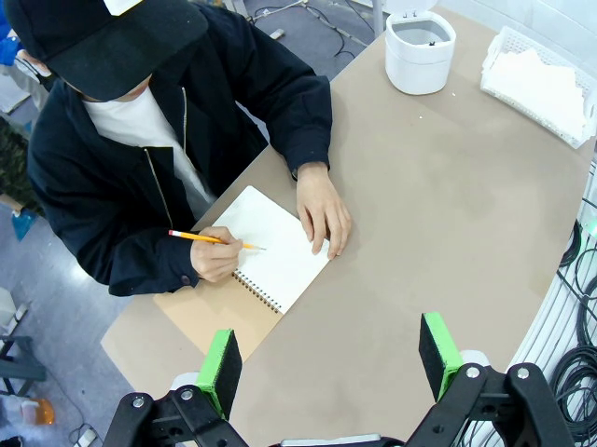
From the look of it, the basket located at [504, 42] is 641 mm from the camera.
As the crow flies, the basket located at [504, 42] to the surface at [274, 405] is 942 mm.
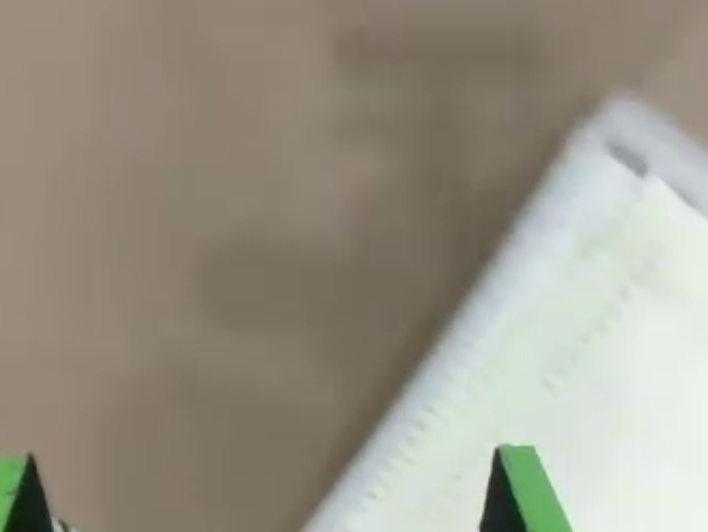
From the look of it, the basket wall located at [384, 438] is 341 mm from the camera.
As the crow flies, the surface at [403, 371] to the basket wall located at [384, 438] is 32 mm.
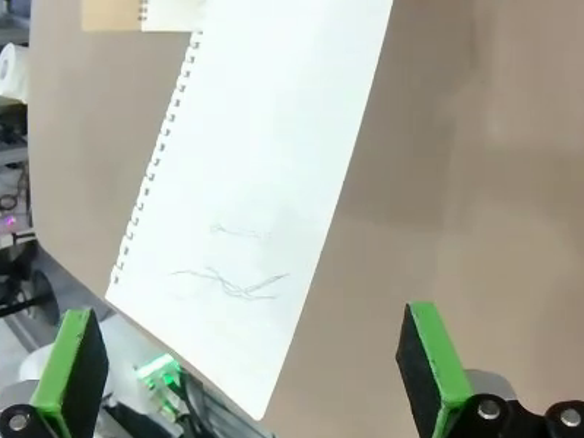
From the look of it, the paper located at [269, 183] is 224 mm from the camera.
As the crow flies, the paper located at [269, 183] to the surface at [428, 155] is 153 mm.
